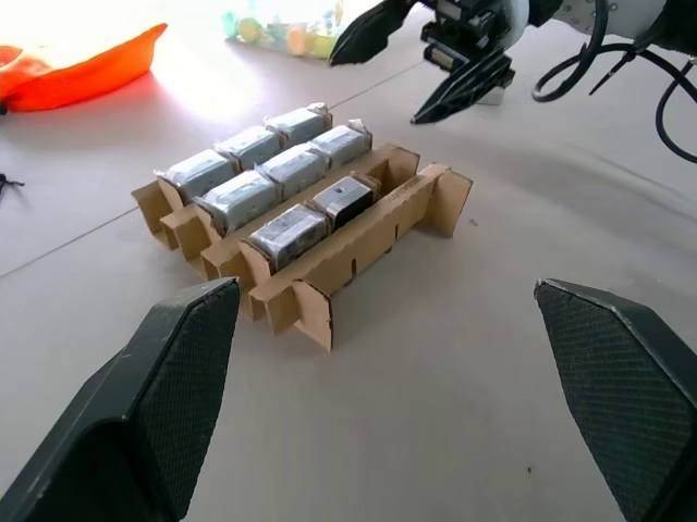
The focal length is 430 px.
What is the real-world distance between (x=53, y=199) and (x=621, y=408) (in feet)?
1.253

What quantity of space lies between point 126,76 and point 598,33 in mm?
462

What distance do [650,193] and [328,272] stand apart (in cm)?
30.2

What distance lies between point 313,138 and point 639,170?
299mm

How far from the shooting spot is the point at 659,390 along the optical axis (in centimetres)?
6.2

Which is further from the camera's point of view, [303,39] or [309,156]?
[303,39]

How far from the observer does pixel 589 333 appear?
3.17 inches

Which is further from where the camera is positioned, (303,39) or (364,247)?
(303,39)

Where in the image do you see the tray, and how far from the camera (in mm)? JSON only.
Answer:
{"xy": [317, 294], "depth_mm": 223}

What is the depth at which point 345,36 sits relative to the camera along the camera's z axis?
1.089 ft

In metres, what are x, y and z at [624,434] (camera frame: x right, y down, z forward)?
(0.046, 0.029, 0.070)

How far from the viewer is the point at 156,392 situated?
61 mm

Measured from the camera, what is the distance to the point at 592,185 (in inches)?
14.55

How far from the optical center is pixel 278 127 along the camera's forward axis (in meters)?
0.330

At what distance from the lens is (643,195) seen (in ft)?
1.183

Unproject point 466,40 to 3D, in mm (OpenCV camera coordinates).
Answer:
(82, -154, 293)

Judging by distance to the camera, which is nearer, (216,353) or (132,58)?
(216,353)

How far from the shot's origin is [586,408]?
0.082 m
